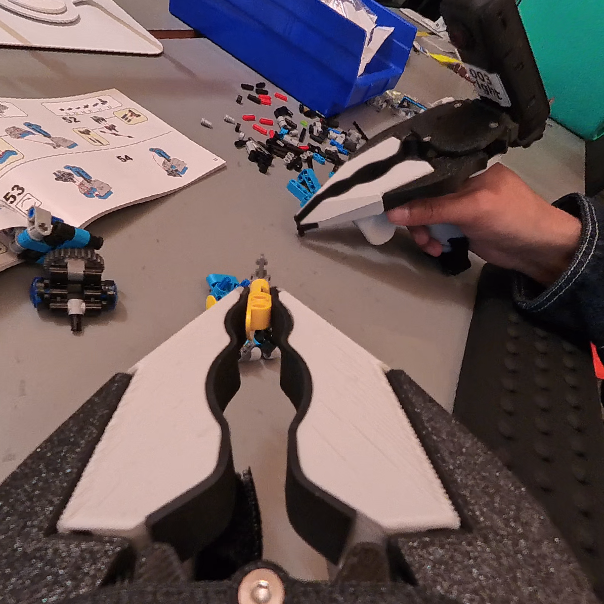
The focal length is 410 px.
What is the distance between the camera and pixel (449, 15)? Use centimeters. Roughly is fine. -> 28 cm.
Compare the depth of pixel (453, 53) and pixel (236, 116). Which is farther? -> Pixel (453, 53).
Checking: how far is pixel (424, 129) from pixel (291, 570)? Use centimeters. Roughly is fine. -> 31 cm.
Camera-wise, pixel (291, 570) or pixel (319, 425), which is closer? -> Pixel (319, 425).
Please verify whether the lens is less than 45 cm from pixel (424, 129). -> Yes.
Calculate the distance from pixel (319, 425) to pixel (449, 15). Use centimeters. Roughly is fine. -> 30 cm.
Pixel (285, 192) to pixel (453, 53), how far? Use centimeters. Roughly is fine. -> 119 cm.
